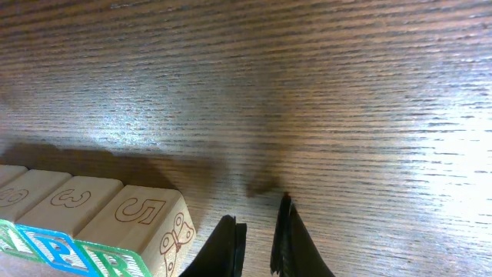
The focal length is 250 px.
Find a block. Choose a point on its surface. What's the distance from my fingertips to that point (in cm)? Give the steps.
Where the fingertips would meet: pixel (243, 229), depth ≈ 9.5 cm
Block: pixel (135, 239), depth ≈ 8.9 cm
Ahead = object depth - fingertip depth = 8.9 - 9.5 = -0.6 cm
Right of the fingertips ≈ -3.8 cm
Down from the fingertips ≈ 0.2 cm
Straight-line distance = sqrt(ahead^2 + right^2 + down^2) = sqrt((-0.6)^2 + (-3.8)^2 + 0.2^2) = 3.9 cm
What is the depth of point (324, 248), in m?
0.10
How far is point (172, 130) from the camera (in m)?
0.09
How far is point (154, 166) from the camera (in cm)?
10.4
